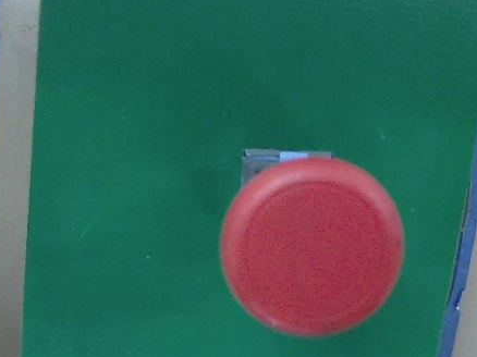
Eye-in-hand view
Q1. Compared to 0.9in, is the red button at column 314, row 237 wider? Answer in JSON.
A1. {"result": true}

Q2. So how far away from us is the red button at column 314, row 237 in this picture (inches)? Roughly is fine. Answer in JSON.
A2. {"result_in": 5}

